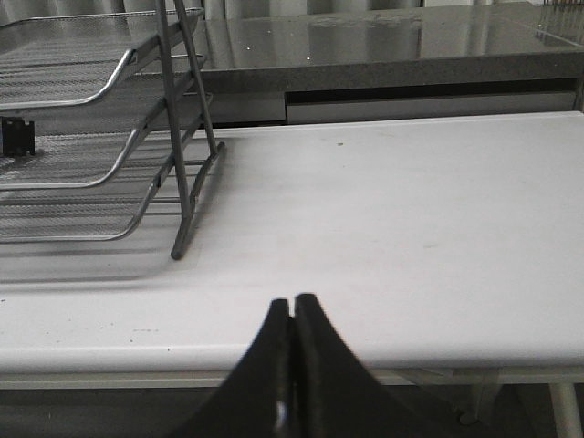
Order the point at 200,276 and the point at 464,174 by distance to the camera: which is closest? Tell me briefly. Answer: The point at 200,276, by the look of it.
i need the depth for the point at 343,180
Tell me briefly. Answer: The depth is 56.5 centimeters.
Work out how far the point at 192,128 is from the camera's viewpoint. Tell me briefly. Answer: The point at 192,128 sits about 54.8 centimeters away.
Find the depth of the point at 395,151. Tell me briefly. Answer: Depth: 63.0 centimeters.
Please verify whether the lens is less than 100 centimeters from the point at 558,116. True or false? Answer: true
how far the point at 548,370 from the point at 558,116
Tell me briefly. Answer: 51.0 centimeters or so.
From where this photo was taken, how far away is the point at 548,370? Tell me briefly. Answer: Somewhere near 33.0 centimeters.
